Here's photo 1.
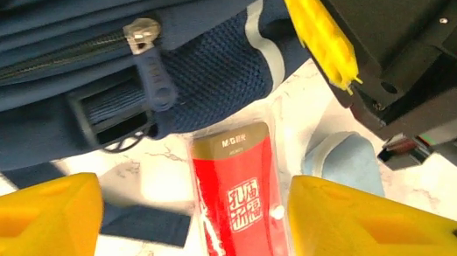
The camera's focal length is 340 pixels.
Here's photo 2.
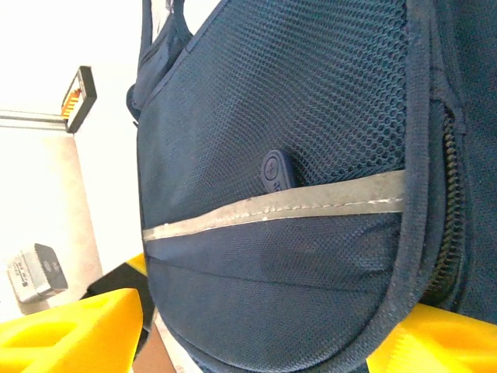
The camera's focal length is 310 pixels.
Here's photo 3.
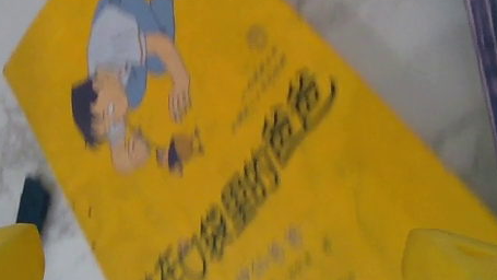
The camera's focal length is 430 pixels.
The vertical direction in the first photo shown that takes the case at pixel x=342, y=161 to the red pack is down.
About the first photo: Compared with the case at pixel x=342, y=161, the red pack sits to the left in the photo.
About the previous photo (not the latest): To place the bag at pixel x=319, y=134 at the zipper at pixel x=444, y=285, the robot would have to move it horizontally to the right in the image.
